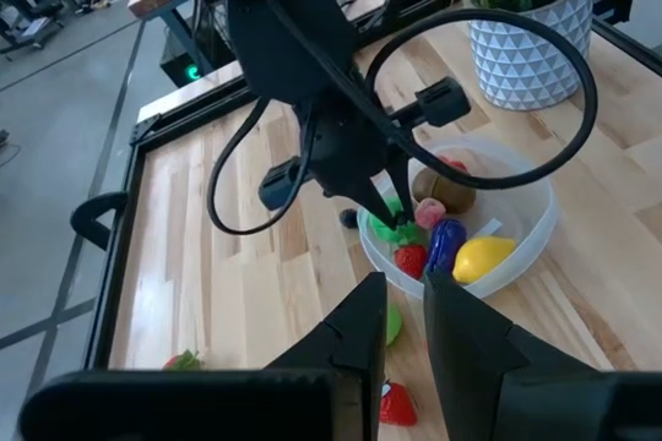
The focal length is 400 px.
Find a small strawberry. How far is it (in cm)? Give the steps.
Pixel: (189, 359)
Opposite edges: (168, 360), (199, 360)
Size in the image = 199 - 168 = 31 px
Physical size: about 3.2 cm
Depth = focal length * physical size / size in the image = 400 * 3.2 / 31 = 41.3 cm
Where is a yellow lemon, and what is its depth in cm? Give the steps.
Pixel: (483, 252)
Opposite edges: (470, 240), (491, 269)
Size in the image = sqrt((491 - 470)^2 + (269 - 240)^2) = 36 px
Physical size: about 3.0 cm
Depth = focal length * physical size / size in the image = 400 * 3.0 / 36 = 33.3 cm
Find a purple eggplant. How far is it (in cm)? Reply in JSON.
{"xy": [450, 234], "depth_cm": 36.6}
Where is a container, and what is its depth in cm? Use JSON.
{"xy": [524, 206], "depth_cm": 40.5}
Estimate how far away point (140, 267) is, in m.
0.547
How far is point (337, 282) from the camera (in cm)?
42.7
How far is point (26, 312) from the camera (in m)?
1.973
